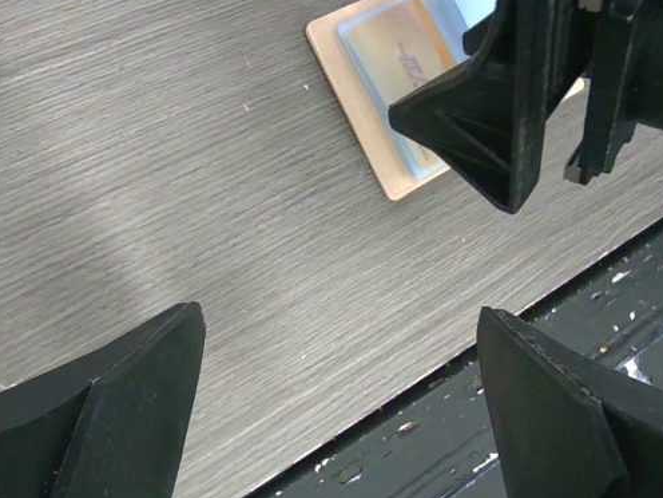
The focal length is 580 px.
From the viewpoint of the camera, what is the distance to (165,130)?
0.914 feet

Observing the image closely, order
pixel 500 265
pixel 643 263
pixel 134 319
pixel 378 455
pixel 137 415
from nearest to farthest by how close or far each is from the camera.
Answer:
pixel 137 415 → pixel 134 319 → pixel 378 455 → pixel 500 265 → pixel 643 263

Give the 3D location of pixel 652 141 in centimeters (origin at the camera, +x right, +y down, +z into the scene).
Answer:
(22.2, -7.4, 38.9)

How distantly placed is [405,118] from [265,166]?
0.078 m

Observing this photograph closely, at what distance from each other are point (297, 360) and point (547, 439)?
21.0cm

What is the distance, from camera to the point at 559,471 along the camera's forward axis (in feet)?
0.307

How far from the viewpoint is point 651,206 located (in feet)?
1.274

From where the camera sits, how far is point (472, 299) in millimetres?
337

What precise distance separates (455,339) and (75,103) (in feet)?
0.762

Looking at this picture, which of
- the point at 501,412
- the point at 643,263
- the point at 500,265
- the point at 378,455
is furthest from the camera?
the point at 643,263

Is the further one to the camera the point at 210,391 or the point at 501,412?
the point at 210,391

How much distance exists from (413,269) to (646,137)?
20.2cm

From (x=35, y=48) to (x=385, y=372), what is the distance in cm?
23.3

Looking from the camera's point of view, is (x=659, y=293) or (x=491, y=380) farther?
(x=659, y=293)

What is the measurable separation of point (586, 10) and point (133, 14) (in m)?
0.202

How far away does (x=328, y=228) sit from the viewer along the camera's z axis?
307mm

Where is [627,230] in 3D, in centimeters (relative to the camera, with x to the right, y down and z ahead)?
(19.9, -1.2, 38.0)

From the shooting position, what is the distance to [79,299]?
265 millimetres

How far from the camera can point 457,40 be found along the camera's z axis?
0.328 meters

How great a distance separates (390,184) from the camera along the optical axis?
0.316 metres

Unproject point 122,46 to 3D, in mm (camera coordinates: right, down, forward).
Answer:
(-98, -95, 273)

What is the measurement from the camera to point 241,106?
0.957ft

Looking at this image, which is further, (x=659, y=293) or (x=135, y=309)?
(x=659, y=293)
